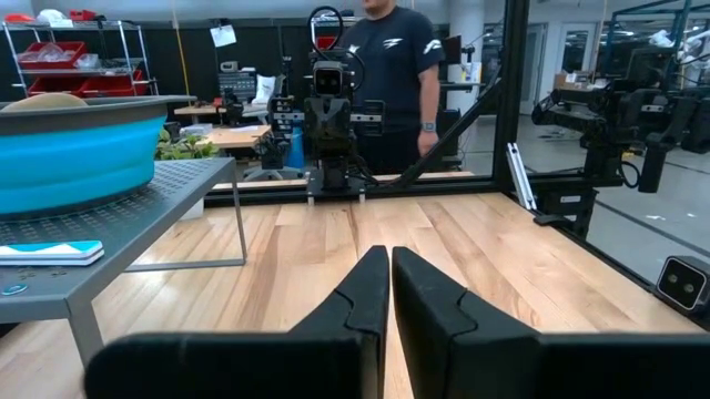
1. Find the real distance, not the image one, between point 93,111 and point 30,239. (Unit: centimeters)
Around 9.4 cm.
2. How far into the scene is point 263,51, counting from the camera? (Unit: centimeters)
Around 449.7 cm.
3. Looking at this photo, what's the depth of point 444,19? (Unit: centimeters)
Around 426.8 cm.
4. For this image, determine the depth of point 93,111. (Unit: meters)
Around 0.244 m.
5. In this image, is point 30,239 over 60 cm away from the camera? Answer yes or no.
No.
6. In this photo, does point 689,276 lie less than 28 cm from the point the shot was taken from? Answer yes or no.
No.
